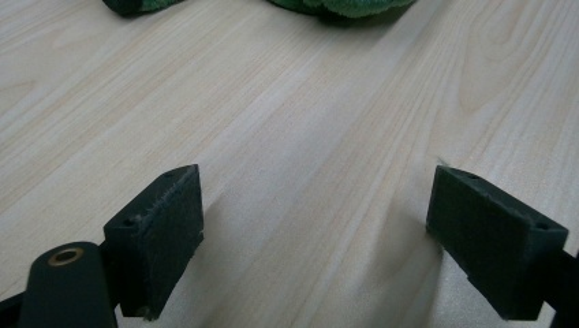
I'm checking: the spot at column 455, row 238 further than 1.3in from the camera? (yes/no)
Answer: yes
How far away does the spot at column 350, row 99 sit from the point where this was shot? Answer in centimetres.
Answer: 12.9cm
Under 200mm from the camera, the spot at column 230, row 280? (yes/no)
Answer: yes
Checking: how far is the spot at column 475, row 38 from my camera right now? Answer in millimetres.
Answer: 148mm
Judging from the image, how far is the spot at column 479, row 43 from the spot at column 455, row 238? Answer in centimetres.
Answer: 11.9cm
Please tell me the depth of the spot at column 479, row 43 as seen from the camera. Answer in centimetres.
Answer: 14.7cm
